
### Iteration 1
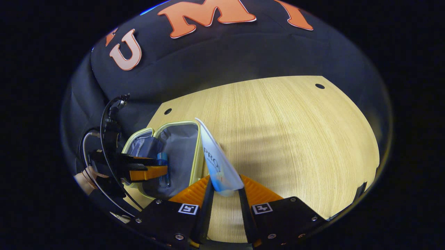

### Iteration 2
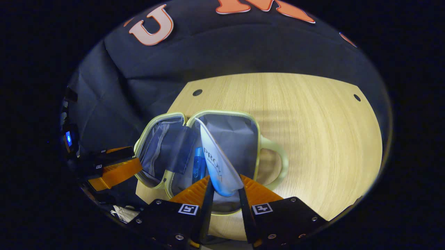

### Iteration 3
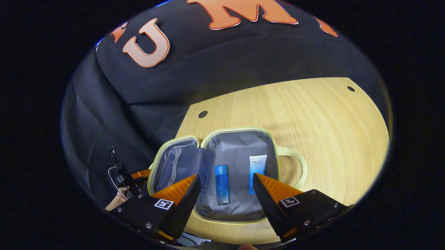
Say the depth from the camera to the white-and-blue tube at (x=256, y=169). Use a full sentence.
The distance from the camera to the white-and-blue tube at (x=256, y=169) is 11 inches.
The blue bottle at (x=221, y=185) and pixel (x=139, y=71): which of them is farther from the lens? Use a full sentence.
Measured from the camera, the farther of the blue bottle at (x=221, y=185) and pixel (x=139, y=71) is pixel (x=139, y=71).
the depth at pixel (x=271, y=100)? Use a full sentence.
The camera is separated from pixel (x=271, y=100) by 17 inches.
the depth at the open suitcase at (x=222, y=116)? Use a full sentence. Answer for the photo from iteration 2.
The estimated depth of the open suitcase at (x=222, y=116) from the camera is 13 inches.
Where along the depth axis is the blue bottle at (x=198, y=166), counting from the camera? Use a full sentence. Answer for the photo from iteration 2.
The blue bottle at (x=198, y=166) sits 11 inches from the camera.
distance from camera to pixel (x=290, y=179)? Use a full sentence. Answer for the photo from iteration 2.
The camera's distance to pixel (x=290, y=179) comes out to 9 inches.
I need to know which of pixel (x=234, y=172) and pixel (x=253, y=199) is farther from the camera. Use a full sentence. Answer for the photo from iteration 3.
Between pixel (x=234, y=172) and pixel (x=253, y=199), the object deeper in the scene is pixel (x=234, y=172).
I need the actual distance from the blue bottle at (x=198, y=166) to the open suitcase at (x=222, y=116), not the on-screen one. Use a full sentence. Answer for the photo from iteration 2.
The direct distance between the blue bottle at (x=198, y=166) and the open suitcase at (x=222, y=116) works out to 7 inches.
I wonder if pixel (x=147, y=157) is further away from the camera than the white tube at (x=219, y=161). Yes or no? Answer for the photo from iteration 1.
Yes.
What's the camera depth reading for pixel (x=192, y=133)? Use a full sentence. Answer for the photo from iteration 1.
The camera's distance to pixel (x=192, y=133) comes out to 15 inches.
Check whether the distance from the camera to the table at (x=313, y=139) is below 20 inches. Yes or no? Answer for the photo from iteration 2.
Yes.
